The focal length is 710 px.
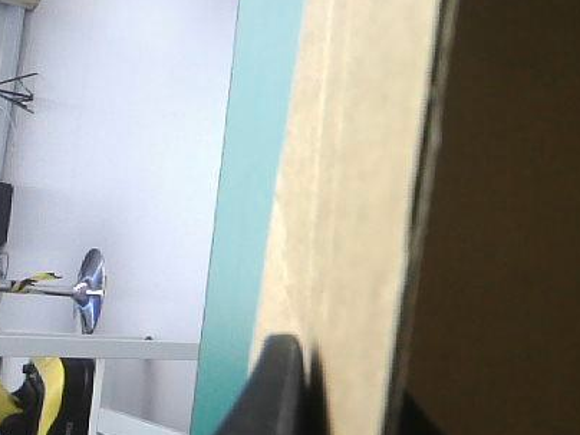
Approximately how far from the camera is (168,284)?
2300 mm

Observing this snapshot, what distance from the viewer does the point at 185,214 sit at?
2.266 metres

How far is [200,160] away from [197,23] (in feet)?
1.577

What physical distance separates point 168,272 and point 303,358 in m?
2.246

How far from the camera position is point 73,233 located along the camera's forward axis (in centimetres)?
303.3

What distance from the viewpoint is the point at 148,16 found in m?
2.691

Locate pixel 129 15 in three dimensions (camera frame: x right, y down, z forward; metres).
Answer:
(-0.634, -0.806, 2.838)

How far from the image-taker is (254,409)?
0.300 ft

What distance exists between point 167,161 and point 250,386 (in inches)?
92.90

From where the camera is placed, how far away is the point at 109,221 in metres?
2.748

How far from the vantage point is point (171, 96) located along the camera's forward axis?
2.445 metres

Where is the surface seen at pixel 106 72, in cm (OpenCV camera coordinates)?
(-75.4, -60.1, 295.8)

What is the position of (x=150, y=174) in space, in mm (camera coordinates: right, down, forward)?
(-489, -152, 2505)

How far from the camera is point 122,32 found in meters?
2.871

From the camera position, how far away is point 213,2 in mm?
2291

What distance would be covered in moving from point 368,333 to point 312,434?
0.023m
